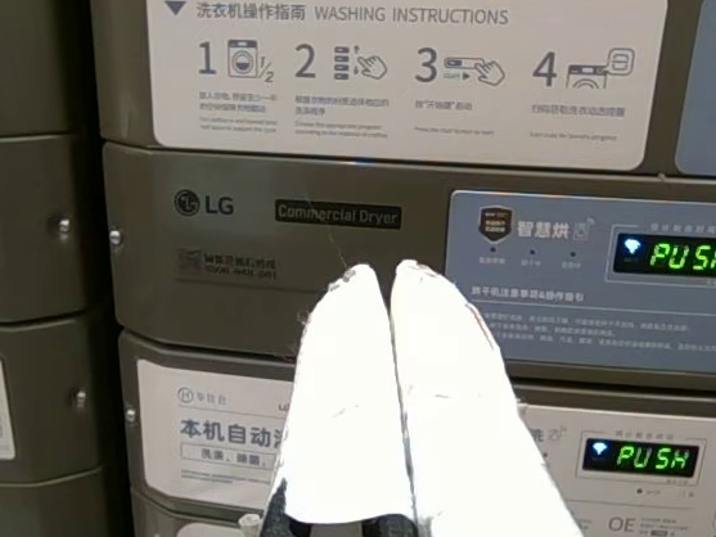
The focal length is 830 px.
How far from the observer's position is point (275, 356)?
0.546m

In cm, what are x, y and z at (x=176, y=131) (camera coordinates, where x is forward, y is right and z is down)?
(50.9, -11.0, -8.2)

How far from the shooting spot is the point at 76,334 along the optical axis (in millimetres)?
610

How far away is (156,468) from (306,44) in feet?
1.042

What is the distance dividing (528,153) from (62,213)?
31.8 centimetres

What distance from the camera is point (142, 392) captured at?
0.585 metres

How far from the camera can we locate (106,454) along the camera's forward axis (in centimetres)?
65.3

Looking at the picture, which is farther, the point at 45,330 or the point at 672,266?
the point at 45,330

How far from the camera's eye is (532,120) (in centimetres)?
47.7

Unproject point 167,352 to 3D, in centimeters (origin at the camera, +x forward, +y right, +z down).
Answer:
(56.2, -13.0, 5.7)

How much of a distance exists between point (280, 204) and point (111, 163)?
4.74 inches

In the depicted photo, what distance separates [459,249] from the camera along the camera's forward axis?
1.655ft

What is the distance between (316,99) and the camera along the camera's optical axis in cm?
48.9

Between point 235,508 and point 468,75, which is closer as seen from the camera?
point 468,75

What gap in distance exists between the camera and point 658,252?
1.626 feet

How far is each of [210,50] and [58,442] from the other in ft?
1.069

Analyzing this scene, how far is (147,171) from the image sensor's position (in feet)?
1.717

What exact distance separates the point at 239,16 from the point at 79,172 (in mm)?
177

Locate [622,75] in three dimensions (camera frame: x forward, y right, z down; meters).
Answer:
(0.465, 0.141, -0.103)

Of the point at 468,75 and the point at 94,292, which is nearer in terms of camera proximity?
the point at 468,75

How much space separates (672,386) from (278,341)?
247mm
